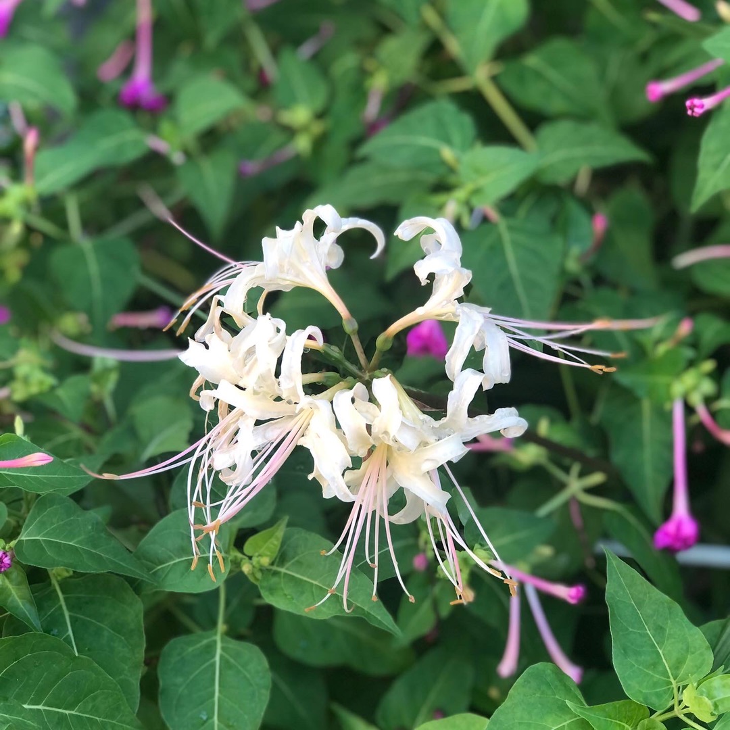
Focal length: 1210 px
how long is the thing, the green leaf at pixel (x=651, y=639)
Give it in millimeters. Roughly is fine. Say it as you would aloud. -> forty-six millimetres
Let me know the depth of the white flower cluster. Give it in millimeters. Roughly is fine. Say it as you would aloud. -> three hundred twenty-nine millimetres
